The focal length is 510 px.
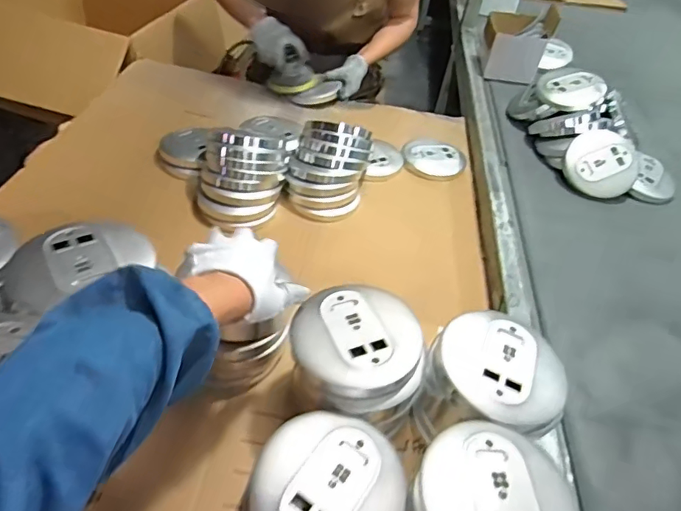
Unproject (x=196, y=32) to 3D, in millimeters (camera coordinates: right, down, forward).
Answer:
(-372, -576, 1298)

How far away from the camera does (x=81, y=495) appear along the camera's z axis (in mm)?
258

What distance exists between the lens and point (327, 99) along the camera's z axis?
3.586 ft

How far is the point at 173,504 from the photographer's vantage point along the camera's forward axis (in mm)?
484

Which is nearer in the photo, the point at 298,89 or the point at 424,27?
the point at 298,89

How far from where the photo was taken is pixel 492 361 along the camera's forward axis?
1.651 feet

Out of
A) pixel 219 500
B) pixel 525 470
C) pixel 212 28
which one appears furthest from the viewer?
pixel 212 28

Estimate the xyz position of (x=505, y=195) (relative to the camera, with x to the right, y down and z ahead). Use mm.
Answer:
(286, -103, 874)

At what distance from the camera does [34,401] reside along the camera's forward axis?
0.242m

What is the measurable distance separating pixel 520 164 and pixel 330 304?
579mm

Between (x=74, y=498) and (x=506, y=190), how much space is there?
793mm

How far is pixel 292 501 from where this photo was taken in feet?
1.370

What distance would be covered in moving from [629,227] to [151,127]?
33.51 inches

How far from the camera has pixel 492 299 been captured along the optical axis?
0.747 meters

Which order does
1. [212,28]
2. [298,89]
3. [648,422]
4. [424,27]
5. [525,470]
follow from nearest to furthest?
[525,470] → [648,422] → [298,89] → [212,28] → [424,27]

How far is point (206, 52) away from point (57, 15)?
1.453 feet

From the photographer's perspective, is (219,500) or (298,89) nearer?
(219,500)

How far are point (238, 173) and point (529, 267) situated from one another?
47.5 centimetres

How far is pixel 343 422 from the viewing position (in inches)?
18.37

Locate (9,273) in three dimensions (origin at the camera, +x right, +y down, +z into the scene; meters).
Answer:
(-0.313, 0.016, 0.480)

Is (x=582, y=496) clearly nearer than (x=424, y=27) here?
Yes

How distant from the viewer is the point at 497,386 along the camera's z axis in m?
0.488

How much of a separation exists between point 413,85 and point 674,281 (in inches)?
73.91
